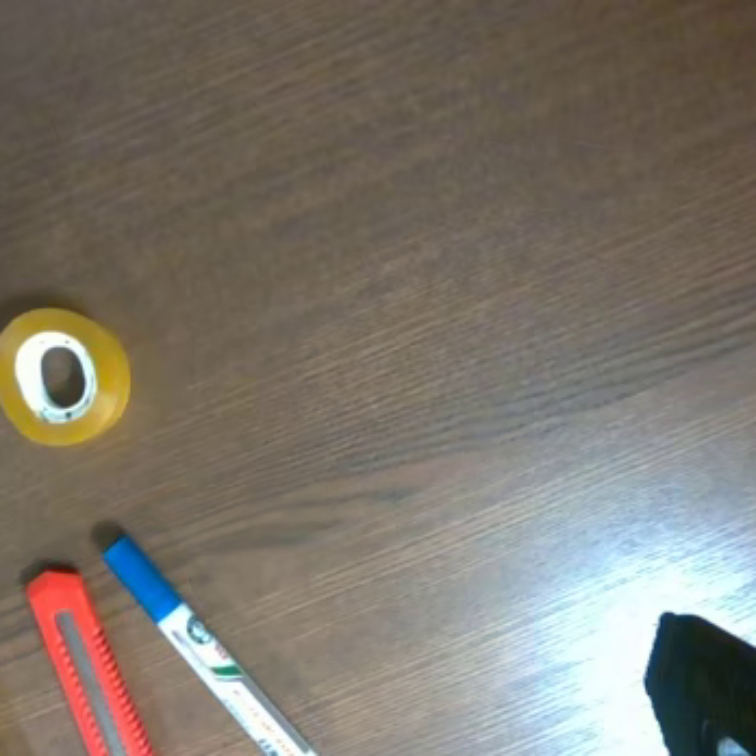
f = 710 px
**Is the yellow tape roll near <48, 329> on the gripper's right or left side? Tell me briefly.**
Relative to the gripper, the yellow tape roll near <48, 329> is on the left.

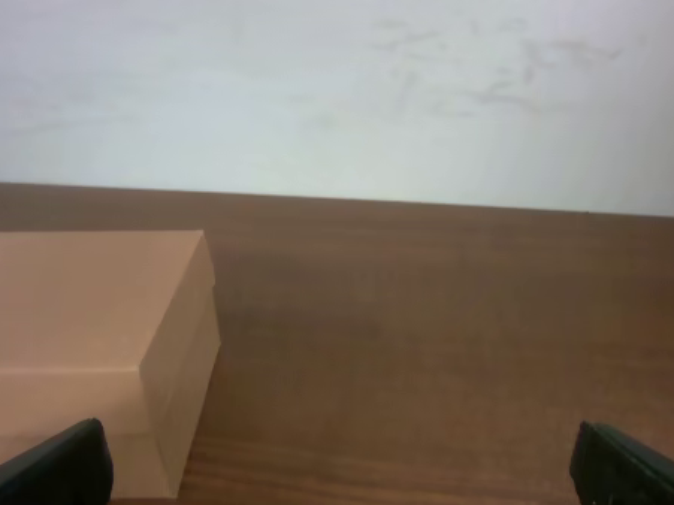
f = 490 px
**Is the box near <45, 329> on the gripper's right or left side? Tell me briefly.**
Relative to the gripper, the box near <45, 329> is on the left.

